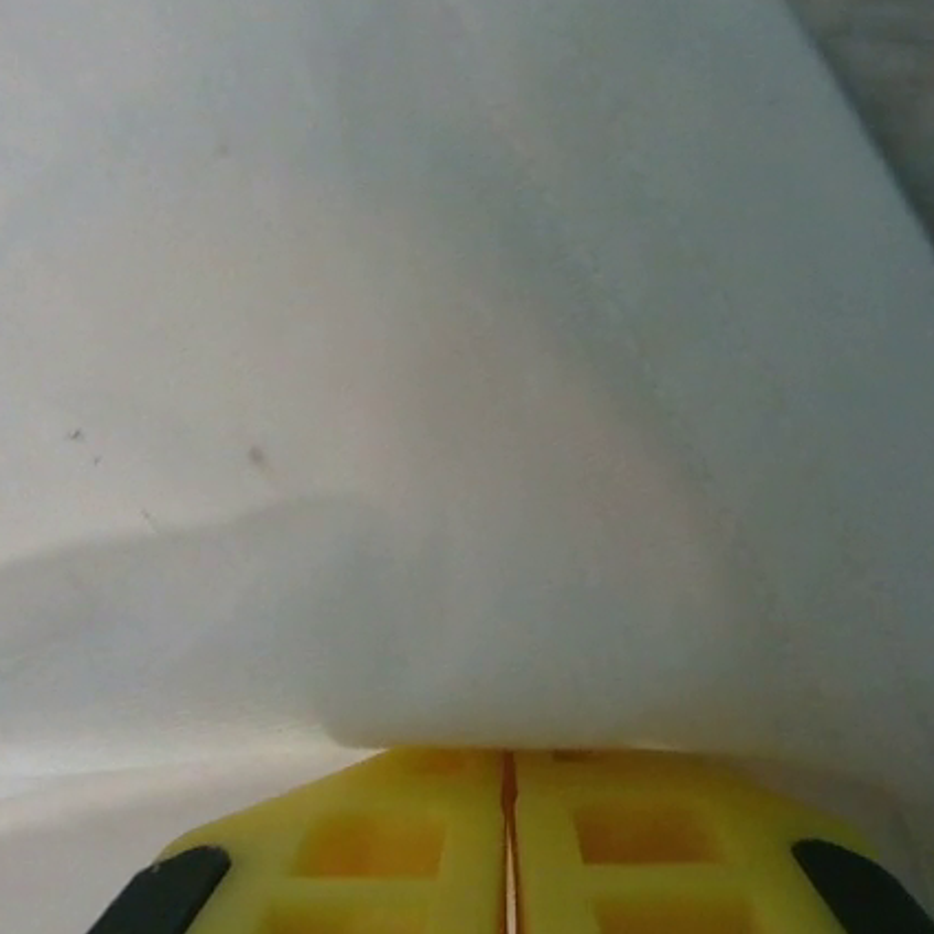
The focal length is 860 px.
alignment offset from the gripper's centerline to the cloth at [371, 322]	left: 1 inch, up: 2 inches
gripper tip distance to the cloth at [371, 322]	2 inches
